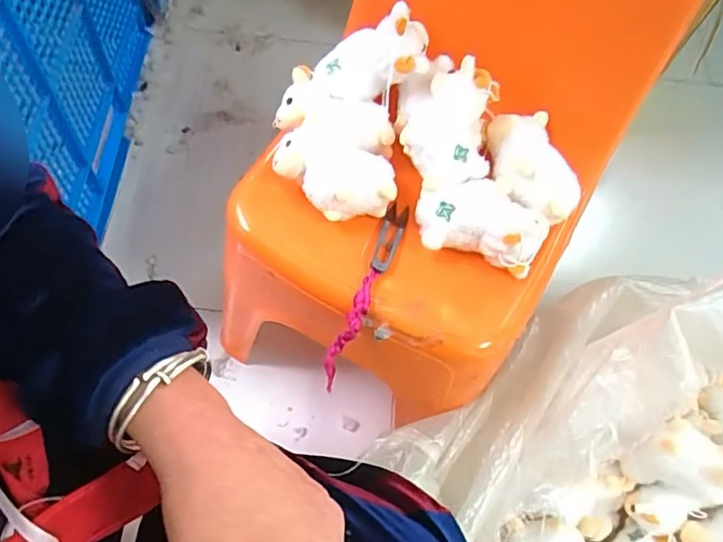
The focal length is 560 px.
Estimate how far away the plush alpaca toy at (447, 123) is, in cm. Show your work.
Edges: (442, 55), (442, 188)
Actual size ≈ 13.5 cm
Apparent size = 188 - 55 = 133 px
Depth = focal length * actual size / apparent size = 560 * 13.5 / 133 = 56.8 cm
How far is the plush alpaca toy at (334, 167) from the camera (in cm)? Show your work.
Edges: (273, 153), (394, 201)
Actual size ≈ 13.0 cm
Apparent size = sqrt((394 - 273)^2 + (201 - 153)^2) = 130 px
Depth = focal length * actual size / apparent size = 560 * 13.0 / 130 = 56.0 cm
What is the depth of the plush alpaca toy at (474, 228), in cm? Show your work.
Edges: (418, 198), (545, 240)
Actual size ≈ 13.3 cm
Apparent size = sqrt((545 - 418)^2 + (240 - 198)^2) = 134 px
Depth = focal length * actual size / apparent size = 560 * 13.3 / 134 = 55.6 cm
